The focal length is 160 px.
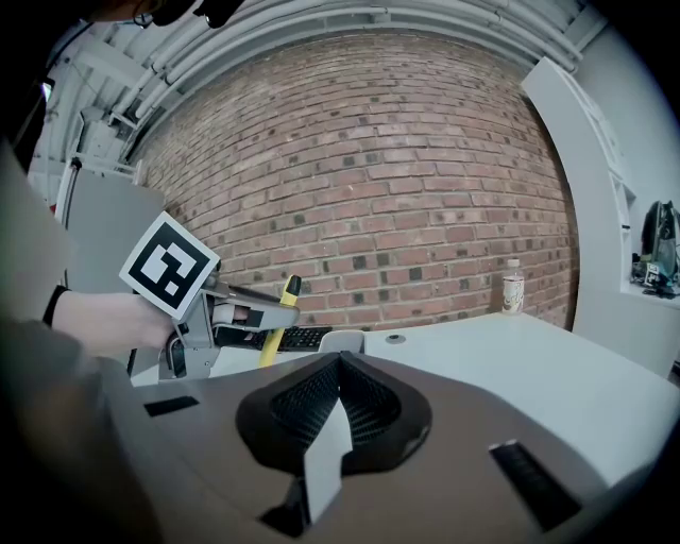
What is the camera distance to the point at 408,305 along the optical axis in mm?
498

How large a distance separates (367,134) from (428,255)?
475mm

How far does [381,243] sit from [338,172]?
282 millimetres

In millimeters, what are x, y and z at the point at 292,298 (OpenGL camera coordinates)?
(-68, -34, -215)

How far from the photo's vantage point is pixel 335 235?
1.671 ft

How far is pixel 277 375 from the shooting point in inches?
2.85

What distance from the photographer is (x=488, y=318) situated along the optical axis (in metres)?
0.408

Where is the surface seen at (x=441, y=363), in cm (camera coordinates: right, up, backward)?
(21.2, -19.4, -28.3)

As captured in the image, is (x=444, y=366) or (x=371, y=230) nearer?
(x=444, y=366)

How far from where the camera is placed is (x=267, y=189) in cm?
52.4

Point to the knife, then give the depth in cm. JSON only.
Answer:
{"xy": [273, 345], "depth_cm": 20.3}

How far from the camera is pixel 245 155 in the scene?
523 millimetres

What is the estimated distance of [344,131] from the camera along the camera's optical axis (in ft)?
1.538

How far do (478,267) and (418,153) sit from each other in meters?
0.444

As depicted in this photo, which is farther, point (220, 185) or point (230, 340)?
point (220, 185)

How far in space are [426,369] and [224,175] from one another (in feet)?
3.154

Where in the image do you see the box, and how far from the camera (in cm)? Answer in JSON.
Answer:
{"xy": [341, 341], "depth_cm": 32.7}

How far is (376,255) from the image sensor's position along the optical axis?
1.635ft

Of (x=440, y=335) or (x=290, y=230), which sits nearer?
(x=440, y=335)
